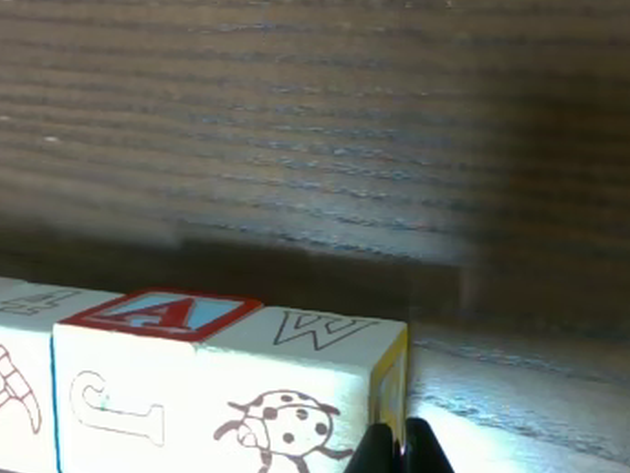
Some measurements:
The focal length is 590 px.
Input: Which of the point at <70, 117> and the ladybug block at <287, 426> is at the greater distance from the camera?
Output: point at <70, 117>
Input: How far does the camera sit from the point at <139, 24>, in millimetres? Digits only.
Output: 130
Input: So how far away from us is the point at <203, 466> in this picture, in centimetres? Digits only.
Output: 10.4
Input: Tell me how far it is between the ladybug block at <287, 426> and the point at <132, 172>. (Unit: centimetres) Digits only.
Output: 6.9
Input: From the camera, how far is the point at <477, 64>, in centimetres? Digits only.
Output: 10.8
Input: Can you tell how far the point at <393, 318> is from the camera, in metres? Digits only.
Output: 0.120
